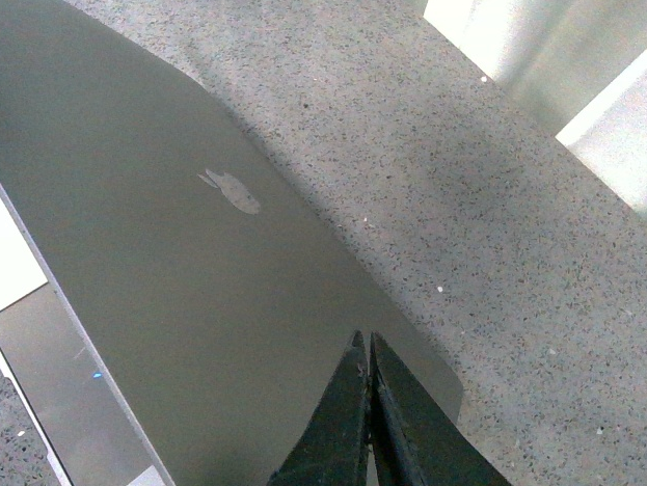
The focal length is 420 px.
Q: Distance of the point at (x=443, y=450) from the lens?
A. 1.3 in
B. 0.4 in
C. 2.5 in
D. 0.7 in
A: C
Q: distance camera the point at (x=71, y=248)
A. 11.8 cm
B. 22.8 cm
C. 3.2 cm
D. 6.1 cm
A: A
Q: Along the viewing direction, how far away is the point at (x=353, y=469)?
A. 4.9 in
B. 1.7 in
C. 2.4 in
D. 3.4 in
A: C
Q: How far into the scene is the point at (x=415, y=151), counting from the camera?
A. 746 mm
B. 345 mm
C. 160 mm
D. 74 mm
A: B
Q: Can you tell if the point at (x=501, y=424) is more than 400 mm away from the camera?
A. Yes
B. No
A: B
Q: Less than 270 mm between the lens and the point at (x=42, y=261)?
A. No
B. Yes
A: B
